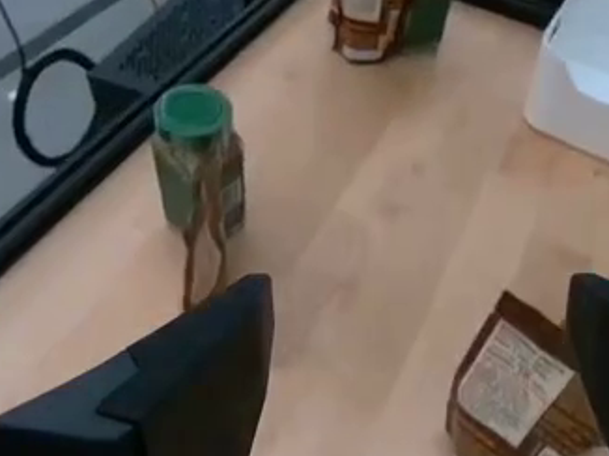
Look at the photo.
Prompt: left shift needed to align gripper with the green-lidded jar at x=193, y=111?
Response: yes

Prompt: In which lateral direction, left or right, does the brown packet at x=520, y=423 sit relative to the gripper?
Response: right

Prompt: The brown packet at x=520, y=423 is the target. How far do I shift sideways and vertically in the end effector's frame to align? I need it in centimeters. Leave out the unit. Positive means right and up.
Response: 6.6, -14.4

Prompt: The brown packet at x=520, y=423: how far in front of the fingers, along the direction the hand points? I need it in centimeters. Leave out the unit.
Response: 14.3

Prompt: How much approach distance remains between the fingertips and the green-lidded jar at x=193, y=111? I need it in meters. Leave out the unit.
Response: 0.249

